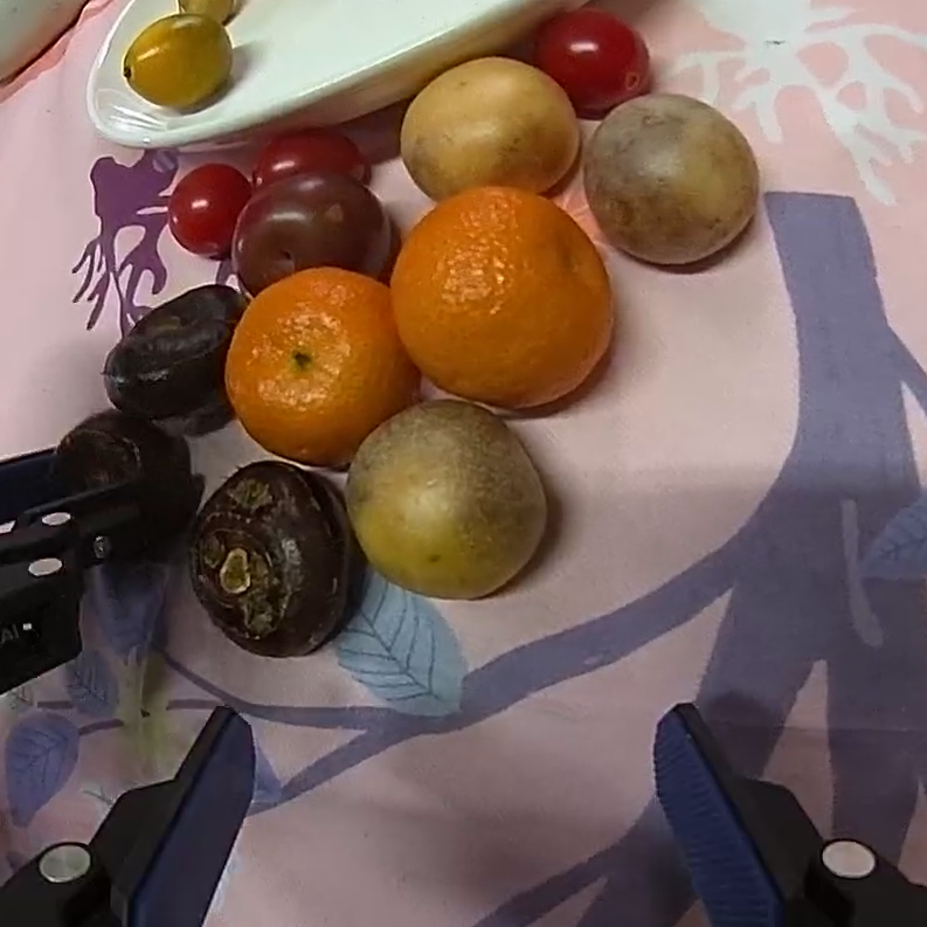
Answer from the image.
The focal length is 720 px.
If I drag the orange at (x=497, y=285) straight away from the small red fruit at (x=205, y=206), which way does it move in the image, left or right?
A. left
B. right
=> B
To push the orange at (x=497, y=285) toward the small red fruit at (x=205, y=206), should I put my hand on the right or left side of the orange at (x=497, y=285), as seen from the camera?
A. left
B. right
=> B
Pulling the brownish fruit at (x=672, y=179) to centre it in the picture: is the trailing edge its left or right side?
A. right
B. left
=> A
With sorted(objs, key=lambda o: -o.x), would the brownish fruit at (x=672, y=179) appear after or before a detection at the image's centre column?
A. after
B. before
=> B
